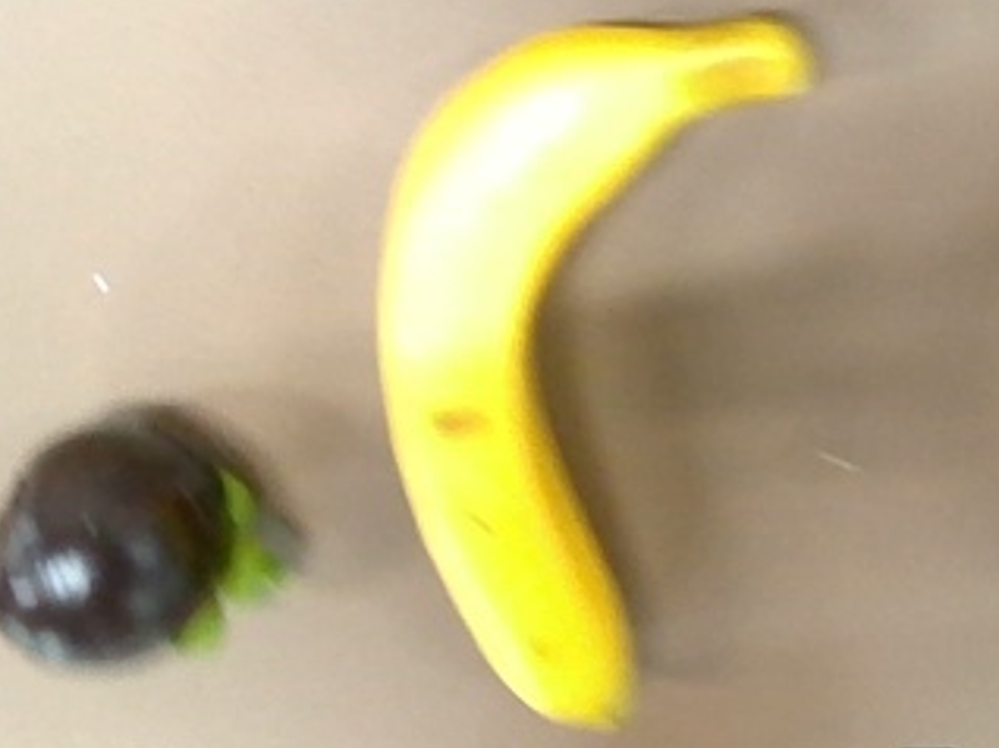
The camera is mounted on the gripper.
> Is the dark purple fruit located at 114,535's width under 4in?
Yes.
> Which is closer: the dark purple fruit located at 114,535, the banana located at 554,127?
The banana.
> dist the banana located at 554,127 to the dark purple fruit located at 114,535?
Roughly 147mm.
